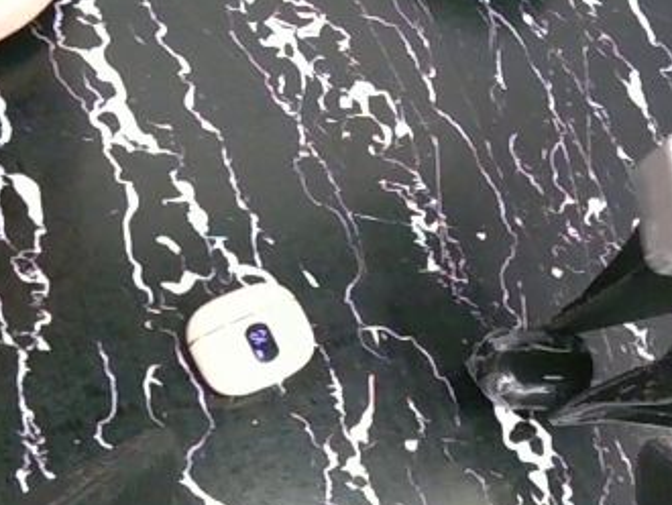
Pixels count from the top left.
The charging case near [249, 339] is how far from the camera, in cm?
35.3 centimetres
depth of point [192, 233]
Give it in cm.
39.2 centimetres
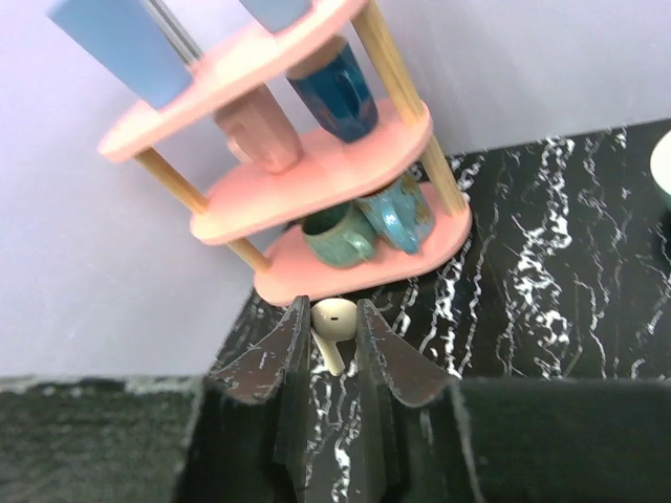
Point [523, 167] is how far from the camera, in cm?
62.9 centimetres
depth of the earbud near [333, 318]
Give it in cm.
14.4 centimetres
